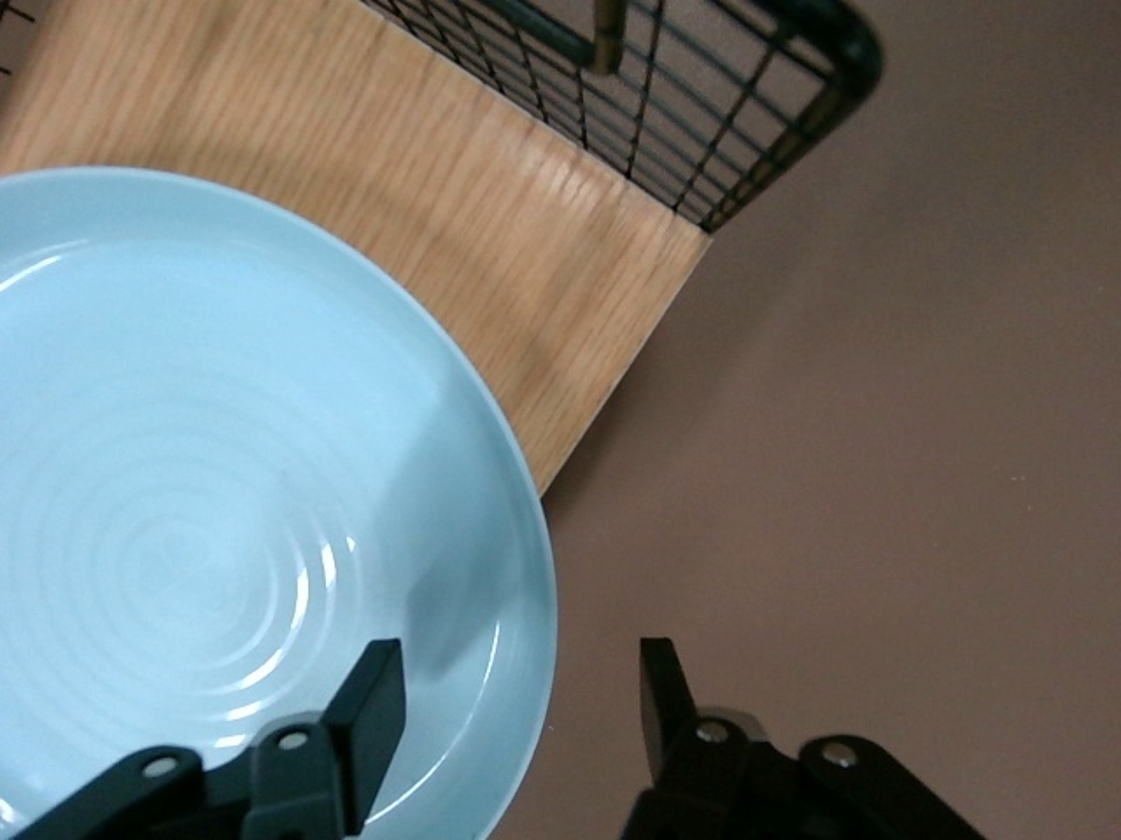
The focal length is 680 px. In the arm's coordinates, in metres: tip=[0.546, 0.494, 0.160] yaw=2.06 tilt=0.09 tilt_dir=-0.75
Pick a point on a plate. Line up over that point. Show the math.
Plate: pixel (211, 527)
Spot straight below the gripper: (520, 669)
Offset right in the picture ≈ -0.076 m
Offset up in the picture ≈ 0.034 m
Picture right, in the arm's axes = (cos(yaw), sin(yaw)) = (cos(2.06), sin(2.06)) = (-0.470, 0.883)
Picture up, in the arm's axes = (-sin(yaw), cos(yaw)) = (-0.883, -0.470)
Move = offset right · picture right + offset up · picture up = -0.076 · (-0.470, 0.883) + 0.034 · (-0.883, -0.470) = (0.006, -0.083) m
Target = tip + move = (0.546, 0.494) + (0.006, -0.083) = (0.552, 0.411) m
Distance to move = √(0.006² + (-0.083)²) = 0.083 m
Lined up before moving (within 0.02 m)? 0.083 ≥ 0.02, so no
